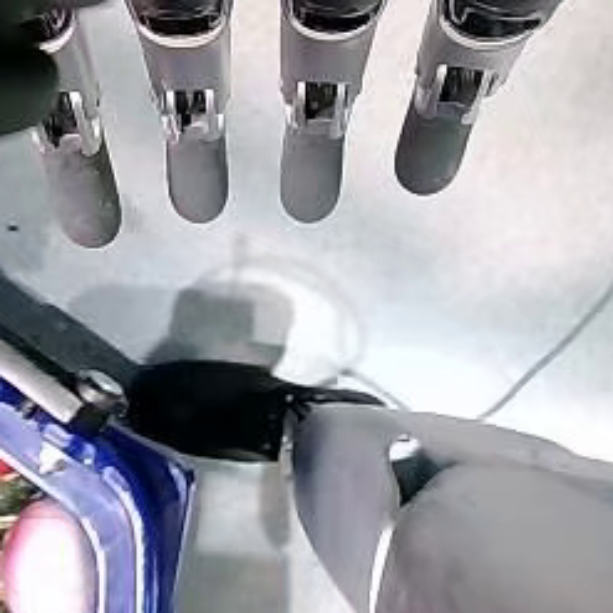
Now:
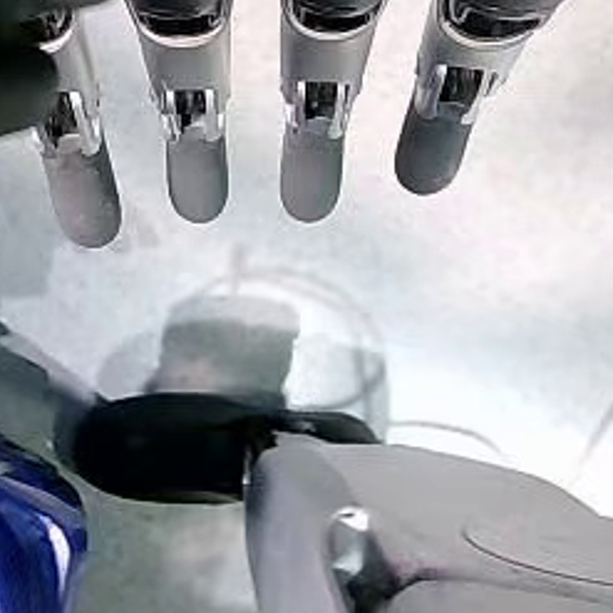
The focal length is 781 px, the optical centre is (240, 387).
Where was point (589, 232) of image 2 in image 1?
[587, 221]
